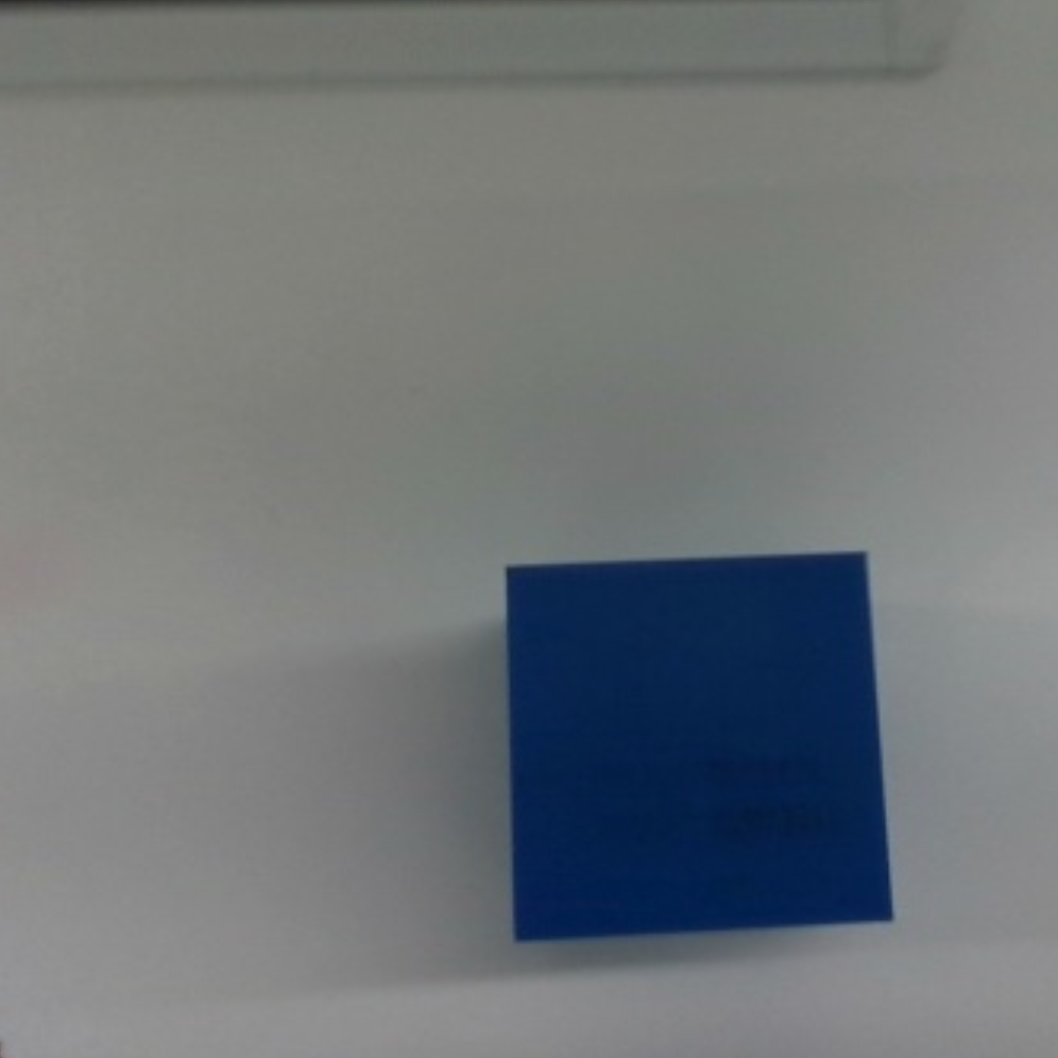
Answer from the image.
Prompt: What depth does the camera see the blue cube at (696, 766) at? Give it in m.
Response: Around 0.196m

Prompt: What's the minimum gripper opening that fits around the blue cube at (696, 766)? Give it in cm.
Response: Around 5.0cm

